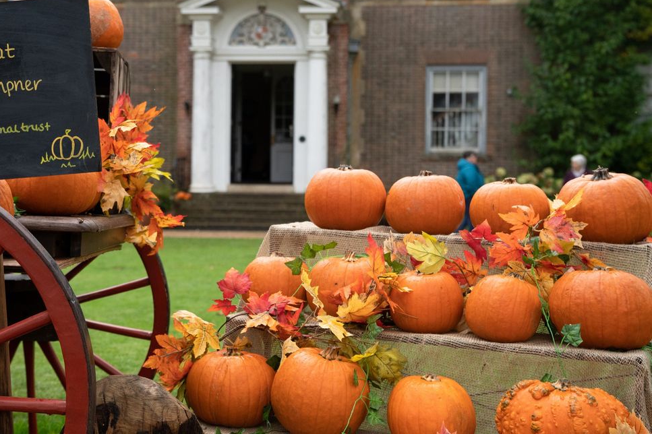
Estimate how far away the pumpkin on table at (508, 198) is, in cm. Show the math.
Endpoints: (469, 216), (547, 195)
Physical size ≈ 34.7 cm
Size in the image = √((547 - 469)² + (216 - 195)²) = 81 px
Focal length ≈ 760 px
Distance = focal length × physical size / size in the image = 760 × 34.7 / 81 = 325.6 cm
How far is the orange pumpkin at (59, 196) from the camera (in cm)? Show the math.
Endpoints: (13, 196), (99, 189)
Physical size ≈ 30.5 cm
Size in the image = √((99 - 13)² + (196 - 189)²) = 86 px
Distance = focal length × physical size / size in the image = 760 × 30.5 / 86 = 269.5 cm
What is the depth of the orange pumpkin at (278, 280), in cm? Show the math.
Endpoints: (244, 272), (300, 278)
Physical size ≈ 23.8 cm
Size in the image = √((300 - 244)² + (278 - 272)²) = 56 px
Distance = focal length × physical size / size in the image = 760 × 23.8 / 56 = 323.0 cm
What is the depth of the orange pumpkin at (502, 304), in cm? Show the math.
Endpoints: (463, 308), (541, 308)
Physical size ≈ 28.3 cm
Size in the image = 541 - 463 = 78 px
Distance = focal length × physical size / size in the image = 760 × 28.3 / 78 = 275.7 cm
